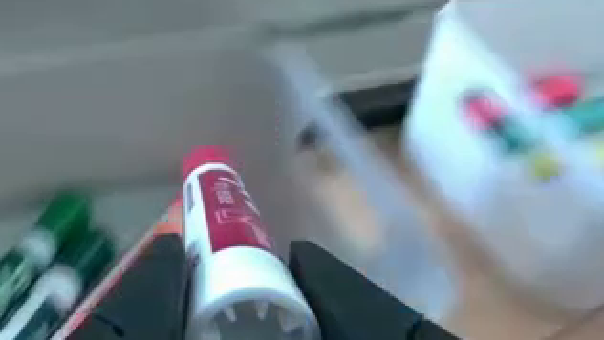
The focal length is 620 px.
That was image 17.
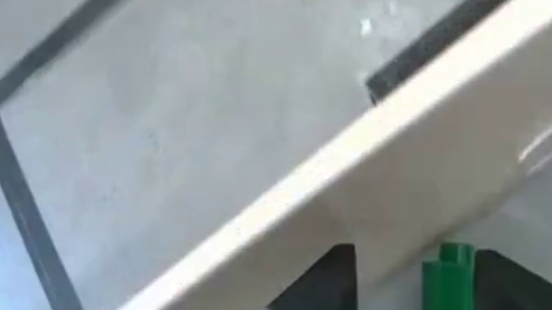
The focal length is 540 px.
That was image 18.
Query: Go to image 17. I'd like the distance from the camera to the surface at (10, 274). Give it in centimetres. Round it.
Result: 23
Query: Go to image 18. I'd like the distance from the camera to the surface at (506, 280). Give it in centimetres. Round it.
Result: 8
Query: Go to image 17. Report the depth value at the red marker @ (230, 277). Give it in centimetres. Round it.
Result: 8
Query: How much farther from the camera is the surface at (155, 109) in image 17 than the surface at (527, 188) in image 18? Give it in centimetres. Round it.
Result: 10
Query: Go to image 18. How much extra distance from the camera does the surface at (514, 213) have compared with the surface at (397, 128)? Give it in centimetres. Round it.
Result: 6
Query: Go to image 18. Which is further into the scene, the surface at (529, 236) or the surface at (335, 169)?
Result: surface at (529, 236)
